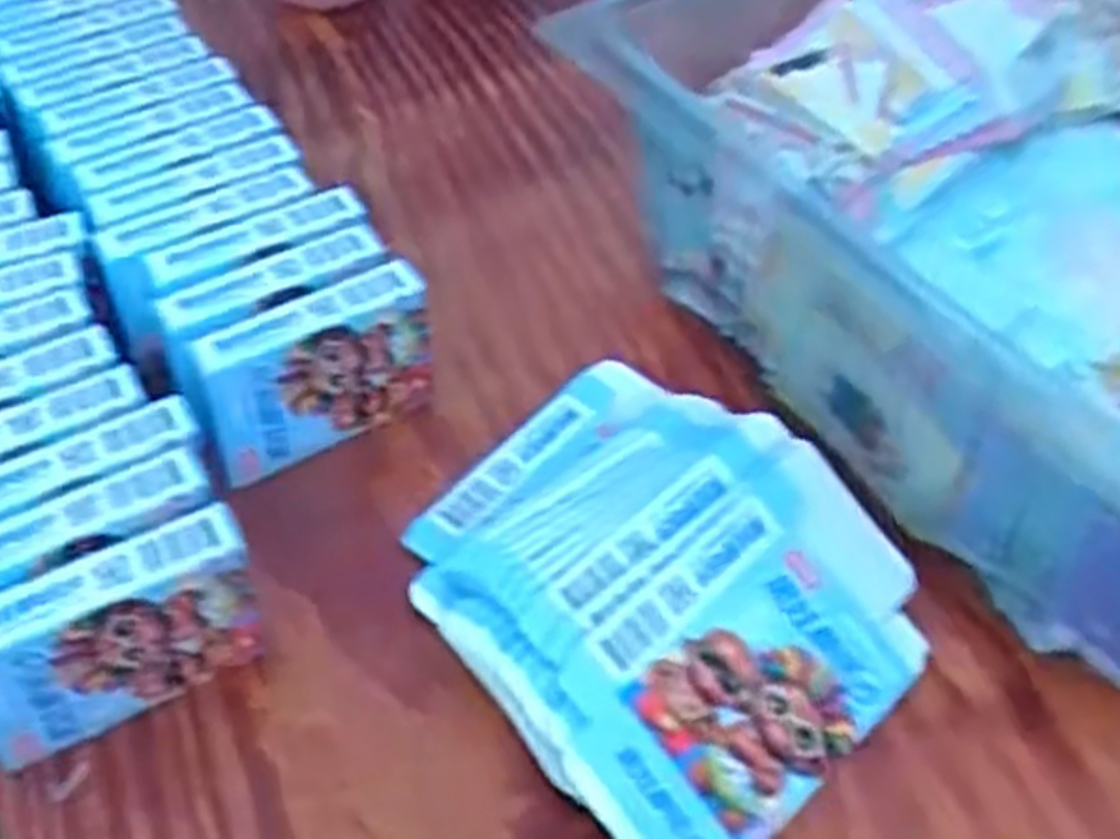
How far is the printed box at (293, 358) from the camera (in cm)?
47.1
